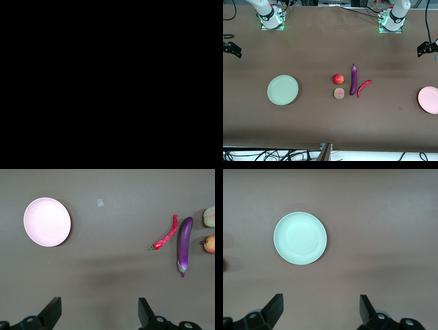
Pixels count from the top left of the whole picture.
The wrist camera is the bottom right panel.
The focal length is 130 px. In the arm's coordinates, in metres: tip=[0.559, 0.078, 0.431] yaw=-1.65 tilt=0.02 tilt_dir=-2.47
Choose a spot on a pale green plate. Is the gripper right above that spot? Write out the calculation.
Pale green plate: at (300, 238)
Going straight down, the gripper lands at: (326, 250)
Error right in the image ≈ -0.115 m
Error up in the image ≈ 0.057 m
Image right, in the arm's axes = (cos(yaw), sin(yaw)) = (cos(-1.65), sin(-1.65)) = (-0.079, -0.997)
Image up, in the arm's axes = (-sin(yaw), cos(yaw)) = (0.997, -0.079)
Move = error right × image right + error up × image up = -0.115 × (-0.079, -0.997) + 0.057 × (0.997, -0.079) = (0.066, 0.110) m
New position = tip + move = (0.559, 0.078) + (0.066, 0.110) = (0.625, 0.188) m
Length of the move = √(0.066² + 0.110²) = 0.128 m
Lined up (within 0.02 m)? 0.128 ≥ 0.02, so no
